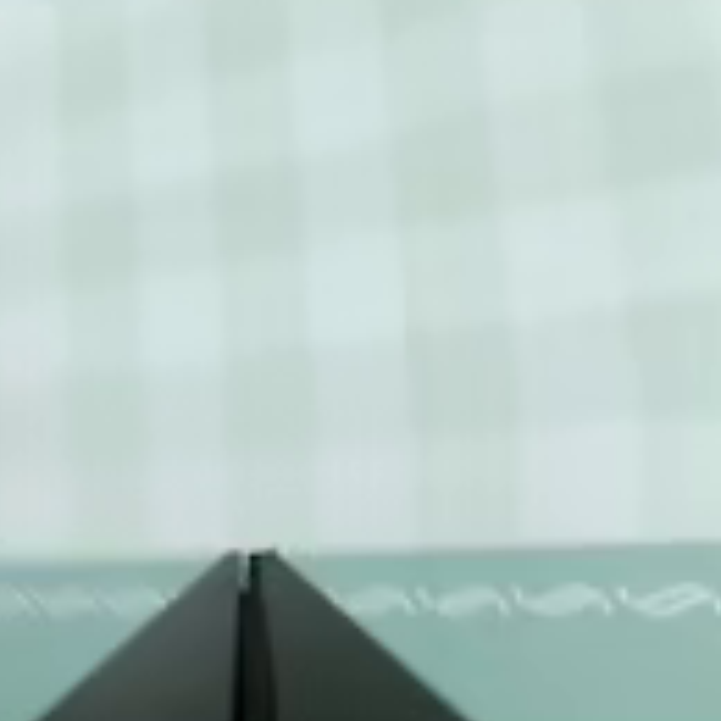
- How far is pixel (418, 341) from me, looking through this camera?
- Depth: 48.0 cm.
- Which is the far one, pixel (124, 246) or pixel (607, 501)?
- Farther: pixel (124, 246)
- Along the viewing direction, how far away is pixel (8, 618)?
- It's about 55.2 cm away.
- From where this photo was taken, how far away is pixel (562, 268)?
- Roughly 45.8 cm from the viewpoint.
- Give me the direct distance from pixel (418, 341) to pixel (124, 246).
- 14.6 cm or so.
